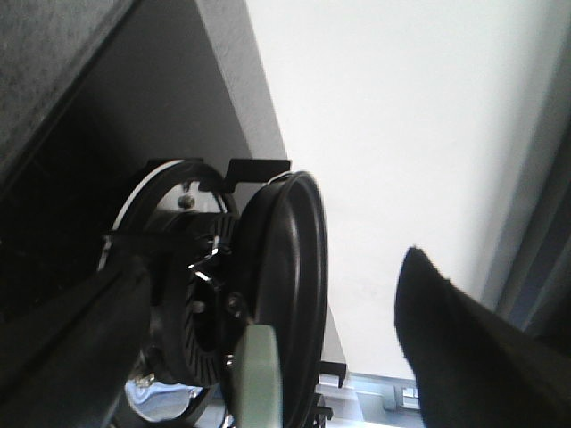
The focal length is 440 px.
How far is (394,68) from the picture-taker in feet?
1.393

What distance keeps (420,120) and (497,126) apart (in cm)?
7.5

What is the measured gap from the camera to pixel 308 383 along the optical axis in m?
0.319

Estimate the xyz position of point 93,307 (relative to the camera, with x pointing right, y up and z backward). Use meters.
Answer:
(-0.036, -0.021, -0.083)

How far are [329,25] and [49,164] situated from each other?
293mm

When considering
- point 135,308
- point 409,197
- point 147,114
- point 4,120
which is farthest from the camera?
point 409,197

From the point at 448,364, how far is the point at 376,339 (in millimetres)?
950

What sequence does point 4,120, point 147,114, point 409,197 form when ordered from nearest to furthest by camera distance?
point 4,120
point 147,114
point 409,197

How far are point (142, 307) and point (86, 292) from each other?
0.017 m

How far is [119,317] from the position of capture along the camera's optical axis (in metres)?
0.090

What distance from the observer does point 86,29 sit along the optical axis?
0.708 feet

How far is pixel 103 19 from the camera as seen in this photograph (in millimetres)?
227

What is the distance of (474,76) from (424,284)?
1.208 ft

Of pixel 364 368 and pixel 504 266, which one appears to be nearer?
pixel 504 266

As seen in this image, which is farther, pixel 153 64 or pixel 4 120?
pixel 153 64

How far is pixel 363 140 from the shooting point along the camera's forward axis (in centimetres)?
51.1

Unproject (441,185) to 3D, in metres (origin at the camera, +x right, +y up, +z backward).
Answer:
(0.191, 0.011, -0.541)

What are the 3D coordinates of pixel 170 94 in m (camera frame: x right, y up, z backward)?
(-0.076, 0.066, -0.291)

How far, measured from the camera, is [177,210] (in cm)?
27.1

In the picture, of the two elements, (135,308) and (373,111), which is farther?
(373,111)

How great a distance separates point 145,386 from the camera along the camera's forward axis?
24.8 centimetres

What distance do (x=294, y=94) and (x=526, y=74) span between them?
0.224m

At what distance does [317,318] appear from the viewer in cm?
34.6
